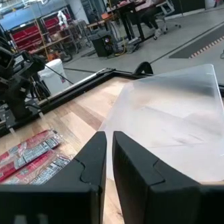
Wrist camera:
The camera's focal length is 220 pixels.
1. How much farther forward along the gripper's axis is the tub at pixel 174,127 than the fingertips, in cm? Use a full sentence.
In the pointing direction, the distance still to close between the jaws and the tub at pixel 174,127 is 26.0 centimeters.
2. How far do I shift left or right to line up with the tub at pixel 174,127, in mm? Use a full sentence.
The lateral offset of the tub at pixel 174,127 from the gripper fingertips is 145 millimeters to the right.
